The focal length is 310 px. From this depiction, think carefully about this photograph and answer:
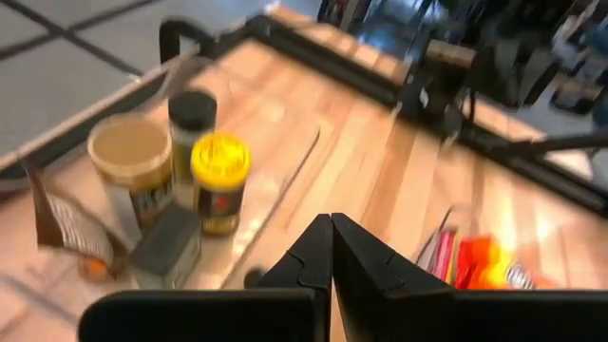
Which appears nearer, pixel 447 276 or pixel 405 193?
pixel 447 276

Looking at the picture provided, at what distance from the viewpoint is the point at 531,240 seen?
1.485ft

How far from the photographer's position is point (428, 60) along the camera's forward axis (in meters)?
0.35

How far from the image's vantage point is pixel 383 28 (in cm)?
237.7

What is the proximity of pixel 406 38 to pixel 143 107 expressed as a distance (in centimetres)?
241.3

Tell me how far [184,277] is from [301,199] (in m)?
0.17

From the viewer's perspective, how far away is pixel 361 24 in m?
2.25

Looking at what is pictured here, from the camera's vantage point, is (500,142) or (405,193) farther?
(500,142)

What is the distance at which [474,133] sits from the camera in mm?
547

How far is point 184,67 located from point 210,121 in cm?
23.3

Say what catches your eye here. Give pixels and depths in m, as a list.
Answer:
- dark-capped bottle [193,116]: 0.281 m
- yellow-lidded jar [220,180]: 0.244 m
- brown packet [58,225]: 0.189 m
- tan-lidded jar [132,159]: 0.227 m
- small dark box [167,249]: 0.223 m

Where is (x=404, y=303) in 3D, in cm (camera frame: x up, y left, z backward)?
(-2.1, -1.6, -4.9)

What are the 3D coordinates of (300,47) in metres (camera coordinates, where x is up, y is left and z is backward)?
(0.243, 0.010, -0.587)

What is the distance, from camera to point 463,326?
36mm

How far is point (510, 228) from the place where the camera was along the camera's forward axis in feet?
1.50

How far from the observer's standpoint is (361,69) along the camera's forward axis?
0.59m

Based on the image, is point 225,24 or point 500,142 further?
point 225,24

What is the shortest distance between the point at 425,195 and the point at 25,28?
224.0 cm
